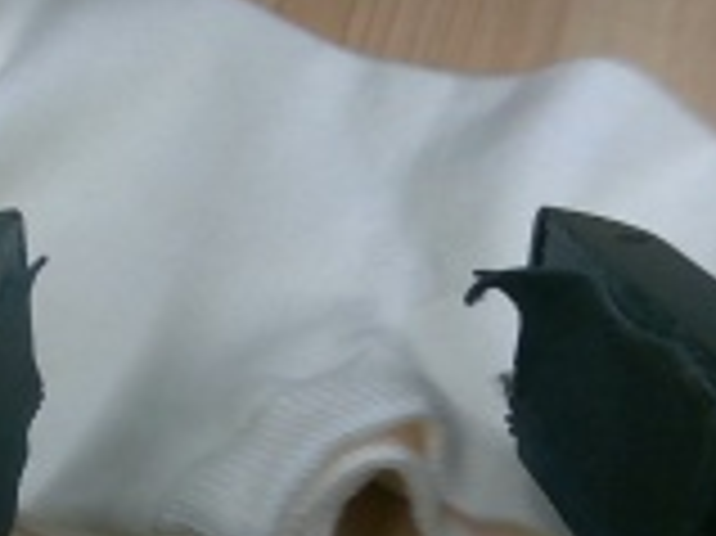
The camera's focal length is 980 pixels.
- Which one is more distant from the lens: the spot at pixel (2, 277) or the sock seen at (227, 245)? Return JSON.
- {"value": "sock seen at (227, 245)"}
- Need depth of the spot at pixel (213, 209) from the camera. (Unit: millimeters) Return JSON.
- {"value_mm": 129}
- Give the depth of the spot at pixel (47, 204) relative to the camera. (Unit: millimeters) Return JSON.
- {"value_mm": 125}
